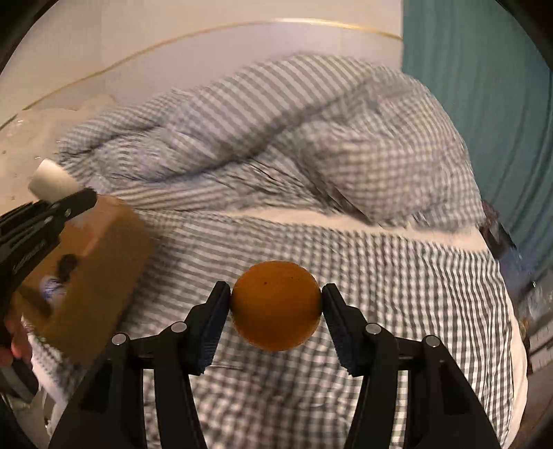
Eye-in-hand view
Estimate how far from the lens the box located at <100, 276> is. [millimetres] The depth is 235 mm.
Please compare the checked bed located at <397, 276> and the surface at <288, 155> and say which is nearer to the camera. That's the checked bed located at <397, 276>.
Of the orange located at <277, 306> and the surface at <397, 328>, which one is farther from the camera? The surface at <397, 328>.
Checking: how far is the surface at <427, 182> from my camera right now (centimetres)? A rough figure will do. Somewhere near 35 cm.
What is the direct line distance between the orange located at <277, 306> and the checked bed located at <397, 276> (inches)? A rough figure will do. About 13 in.
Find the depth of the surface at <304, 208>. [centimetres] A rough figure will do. Close to 50 cm.
